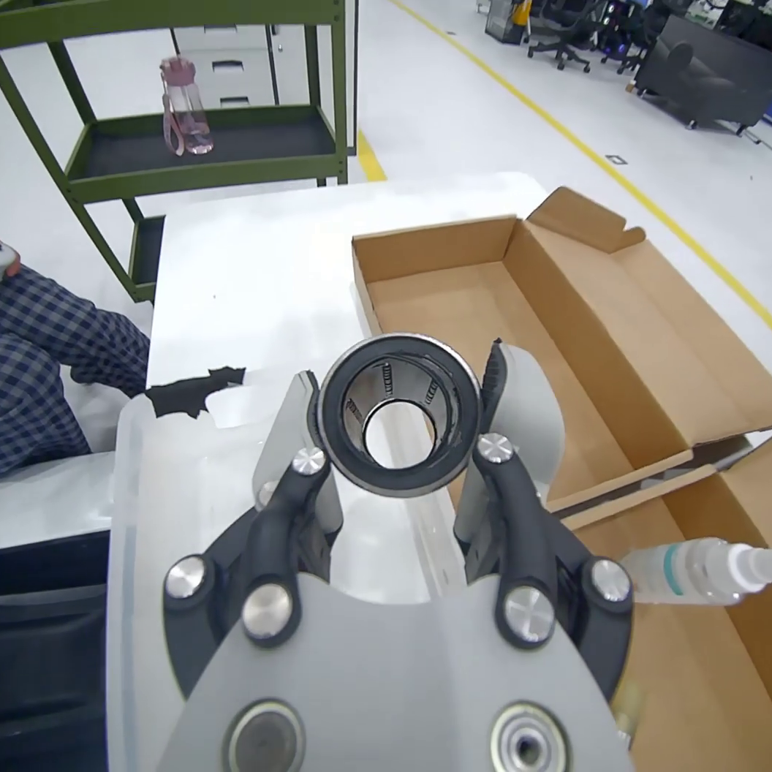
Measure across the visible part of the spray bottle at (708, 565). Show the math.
True size ≈ 4.2 cm
Opposite edges: (707, 606), (709, 537)
Size in the image = sqrt((709 - 707)^2 + (606 - 537)^2) = 69 px
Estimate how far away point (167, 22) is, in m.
0.587
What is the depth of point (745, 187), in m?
2.170
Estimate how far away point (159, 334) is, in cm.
38.5
